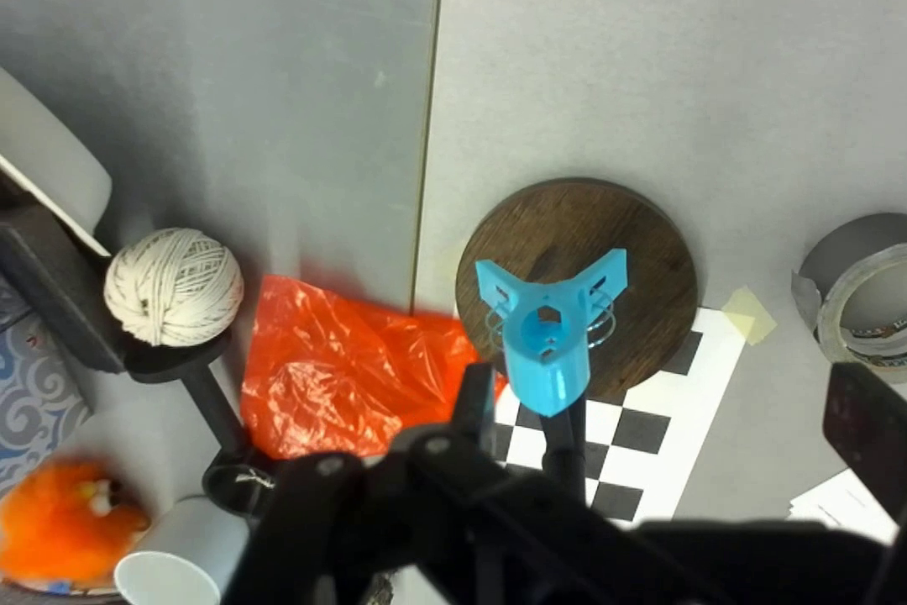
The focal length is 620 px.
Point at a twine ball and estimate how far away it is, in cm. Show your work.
Location: (175, 284)
Endpoints: (147, 237), (203, 342)
Size in the image = sqrt((203 - 147)^2 + (342 - 237)^2) = 119 px
Physical size ≈ 7.5 cm
Distance = focal length * physical size / size in the image = 620 * 7.5 / 119 = 39.1 cm
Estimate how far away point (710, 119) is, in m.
0.375
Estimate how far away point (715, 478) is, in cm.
50.8
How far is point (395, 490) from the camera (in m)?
0.112
